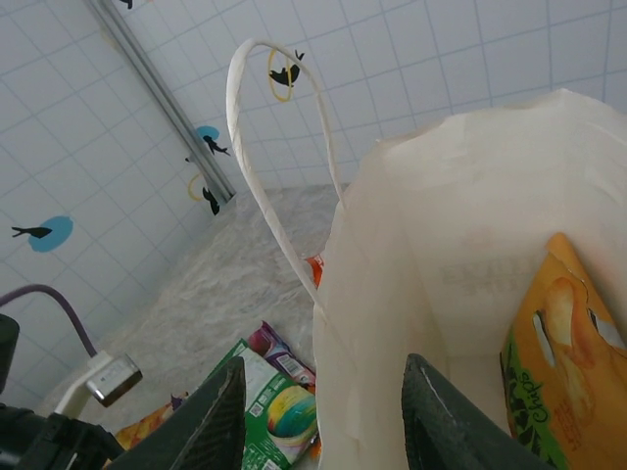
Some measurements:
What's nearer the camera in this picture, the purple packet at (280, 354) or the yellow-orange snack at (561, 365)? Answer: The yellow-orange snack.
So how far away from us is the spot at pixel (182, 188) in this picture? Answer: 95.0 cm.
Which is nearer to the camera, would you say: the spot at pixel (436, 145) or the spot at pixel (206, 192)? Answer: The spot at pixel (436, 145).
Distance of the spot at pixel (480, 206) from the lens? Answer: 26.8 cm.
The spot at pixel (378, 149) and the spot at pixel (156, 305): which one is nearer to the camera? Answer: The spot at pixel (378, 149).
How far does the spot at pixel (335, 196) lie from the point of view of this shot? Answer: 77.3 cm.
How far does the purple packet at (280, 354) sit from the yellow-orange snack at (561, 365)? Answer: 31.8 cm.
